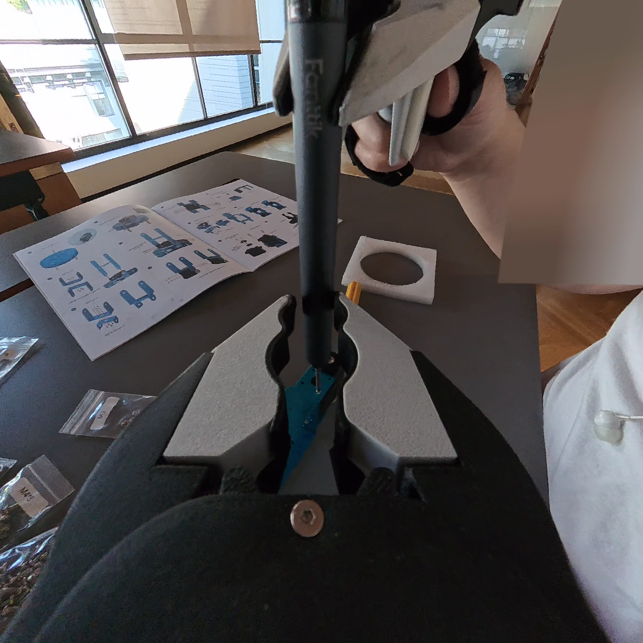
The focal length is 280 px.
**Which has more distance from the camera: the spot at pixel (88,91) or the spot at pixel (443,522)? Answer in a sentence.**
Measured from the camera, the farther of the spot at pixel (443,522) and the spot at pixel (88,91) is the spot at pixel (88,91).

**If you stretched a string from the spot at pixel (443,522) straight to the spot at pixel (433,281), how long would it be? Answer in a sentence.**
The actual distance between the spot at pixel (443,522) and the spot at pixel (433,281) is close to 350 millimetres.

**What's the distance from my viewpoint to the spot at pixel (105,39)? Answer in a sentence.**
From the lens, the spot at pixel (105,39) is about 2709 millimetres away.

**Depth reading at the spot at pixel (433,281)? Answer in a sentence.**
The camera is separated from the spot at pixel (433,281) by 365 millimetres.

